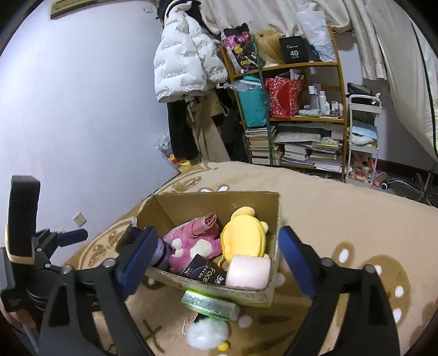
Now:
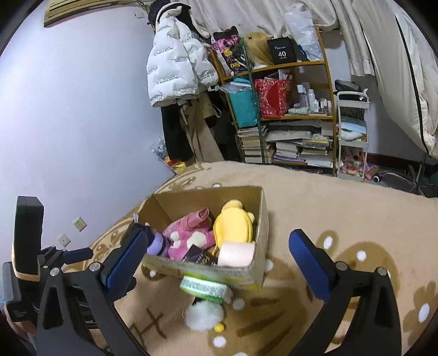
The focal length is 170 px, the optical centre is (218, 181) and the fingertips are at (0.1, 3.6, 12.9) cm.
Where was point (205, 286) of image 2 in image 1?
[210, 303]
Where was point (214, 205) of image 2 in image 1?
[223, 211]
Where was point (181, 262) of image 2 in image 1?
[183, 275]
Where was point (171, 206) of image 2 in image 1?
[174, 209]
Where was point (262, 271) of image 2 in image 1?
[274, 287]
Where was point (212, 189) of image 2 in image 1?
[221, 193]
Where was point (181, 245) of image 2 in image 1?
[184, 254]
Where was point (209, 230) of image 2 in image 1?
[216, 239]
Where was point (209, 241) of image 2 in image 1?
[214, 250]
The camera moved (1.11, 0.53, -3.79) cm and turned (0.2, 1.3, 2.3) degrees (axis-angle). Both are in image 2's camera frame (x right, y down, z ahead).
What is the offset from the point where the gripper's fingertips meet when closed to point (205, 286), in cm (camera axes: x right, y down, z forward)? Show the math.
Same point in image 1: (210, 303)
Lens distortion: too large to triangulate
Estimated depth ≈ 21.8 cm
Right of the camera ≈ -1.8 cm
Down from the camera ≈ 15.6 cm
Offset = (right, down, depth) − fingertips = (-1.8, 15.6, 21.8) − (0.1, 3.6, 12.9) = (-1.9, 12.0, 8.9) cm
Is that point where the fingertips would close? no
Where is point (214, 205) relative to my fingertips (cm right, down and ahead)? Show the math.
Same point in image 1: (223, 211)
Lens distortion: small
Without the rotation = (223, 211) rotated by (-0.2, -1.3, -2.3) degrees = (220, 211)
Parallax in x = 220 − 214 = 6 px, too small to triangulate
Estimated depth ≈ 32.9 cm
Right of the camera = (x − centre x) × depth ÷ focal length = (214 − 218) × 32.9 ÷ 170 = -0.8 cm
Down from the camera = (y − centre y) × depth ÷ focal length = (205 − 181) × 32.9 ÷ 170 = 4.6 cm
Offset = (right, down, depth) − fingertips = (-0.8, 4.6, 32.9) − (0.1, 3.6, 12.9) = (-0.9, 1.0, 20.0) cm
Is that point where the fingertips would close? no
